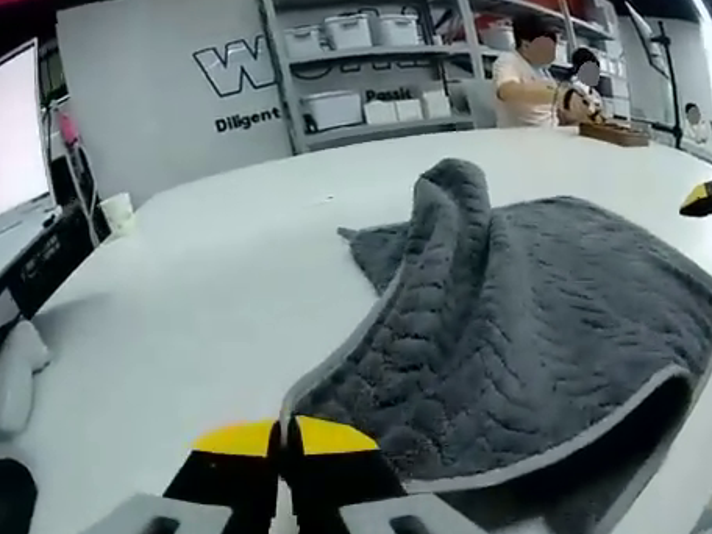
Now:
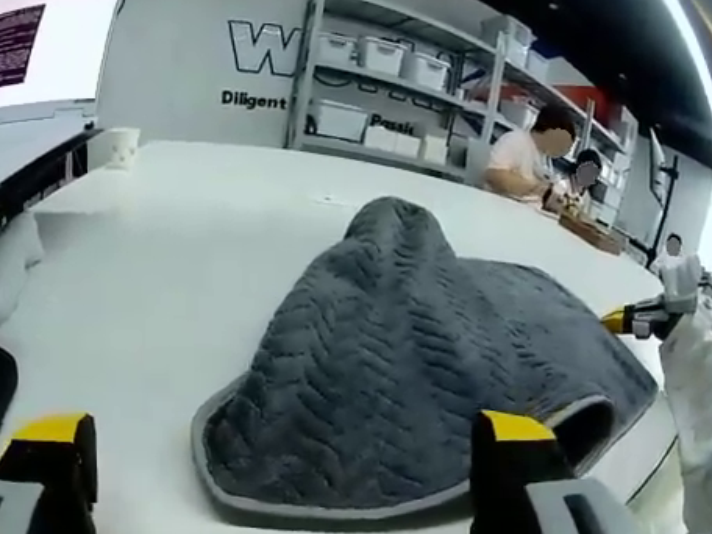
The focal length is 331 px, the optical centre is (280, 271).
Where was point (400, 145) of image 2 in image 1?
[402, 112]
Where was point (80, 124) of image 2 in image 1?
[40, 223]
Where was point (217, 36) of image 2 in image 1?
[188, 72]
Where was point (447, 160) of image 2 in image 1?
[452, 110]
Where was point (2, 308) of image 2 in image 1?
[15, 420]
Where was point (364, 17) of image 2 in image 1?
[318, 2]
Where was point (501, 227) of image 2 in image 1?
[523, 160]
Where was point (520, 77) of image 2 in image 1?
[487, 2]
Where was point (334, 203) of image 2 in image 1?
[337, 199]
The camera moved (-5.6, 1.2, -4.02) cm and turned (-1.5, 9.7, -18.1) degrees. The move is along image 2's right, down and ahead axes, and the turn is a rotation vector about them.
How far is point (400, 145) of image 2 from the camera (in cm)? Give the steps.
Same point in image 1: (402, 112)
Lens distortion: too large to triangulate
Depth ~ 242.1 cm
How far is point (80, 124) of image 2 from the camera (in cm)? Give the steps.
Same point in image 1: (40, 223)
Lens distortion: too large to triangulate
Depth ~ 27.1 cm
